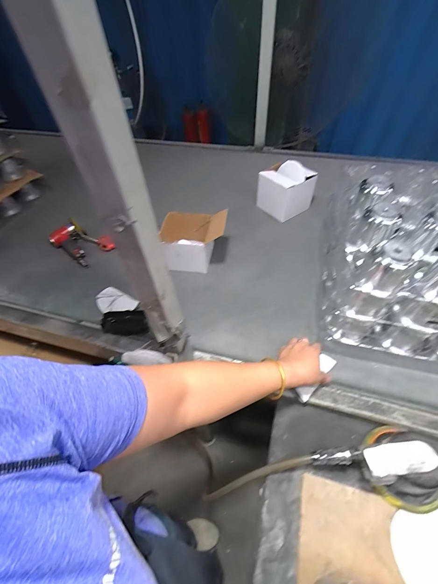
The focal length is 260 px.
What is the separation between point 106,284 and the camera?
2.373 feet

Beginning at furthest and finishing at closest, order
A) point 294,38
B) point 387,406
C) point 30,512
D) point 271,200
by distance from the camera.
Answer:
point 294,38 > point 271,200 > point 387,406 > point 30,512

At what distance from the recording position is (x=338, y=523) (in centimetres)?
40.1

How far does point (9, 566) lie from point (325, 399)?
1.587 ft

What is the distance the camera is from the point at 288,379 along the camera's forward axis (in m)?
0.43

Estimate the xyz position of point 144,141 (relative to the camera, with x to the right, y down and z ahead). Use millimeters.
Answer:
(-390, -781, 1365)

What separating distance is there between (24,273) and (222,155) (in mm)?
937

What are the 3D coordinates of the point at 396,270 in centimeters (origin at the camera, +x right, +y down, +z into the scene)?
(28.5, -3.5, 42.1)

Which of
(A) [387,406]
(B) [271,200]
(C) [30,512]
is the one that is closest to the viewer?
(C) [30,512]

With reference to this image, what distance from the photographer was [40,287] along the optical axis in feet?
2.51

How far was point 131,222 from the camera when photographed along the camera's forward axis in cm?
26.7

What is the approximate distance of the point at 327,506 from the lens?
0.41m

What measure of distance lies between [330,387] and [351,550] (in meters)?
0.23

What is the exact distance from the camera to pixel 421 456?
1.213 feet

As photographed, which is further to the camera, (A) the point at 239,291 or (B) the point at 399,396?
(A) the point at 239,291

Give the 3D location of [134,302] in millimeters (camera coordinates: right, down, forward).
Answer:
(-207, 27, 645)

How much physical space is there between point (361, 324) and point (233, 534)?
38.60 inches

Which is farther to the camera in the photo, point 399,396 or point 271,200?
point 271,200

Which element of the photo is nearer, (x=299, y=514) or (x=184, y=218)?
(x=299, y=514)

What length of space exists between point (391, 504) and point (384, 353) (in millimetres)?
261

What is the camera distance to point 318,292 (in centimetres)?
64.9

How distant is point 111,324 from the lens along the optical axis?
62.3 cm

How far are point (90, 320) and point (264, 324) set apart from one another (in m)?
0.43
